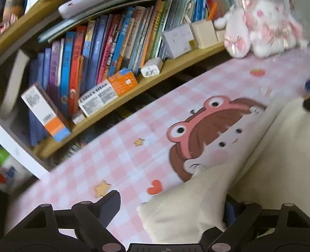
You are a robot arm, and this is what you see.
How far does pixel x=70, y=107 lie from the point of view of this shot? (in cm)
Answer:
44.2
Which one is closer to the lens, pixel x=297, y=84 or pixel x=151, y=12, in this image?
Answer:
pixel x=297, y=84
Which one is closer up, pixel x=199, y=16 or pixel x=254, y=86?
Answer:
pixel x=254, y=86
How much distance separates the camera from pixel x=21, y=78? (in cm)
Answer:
33.2
